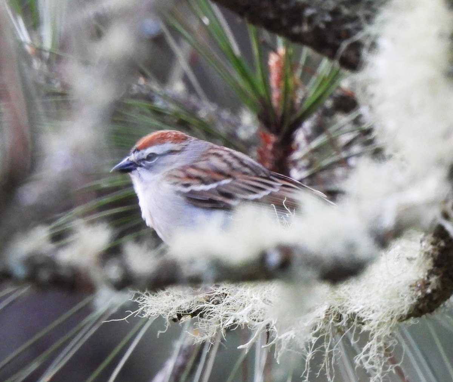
Query: What is the depth value of the chipping sparrow?
Result: 15.7 inches.
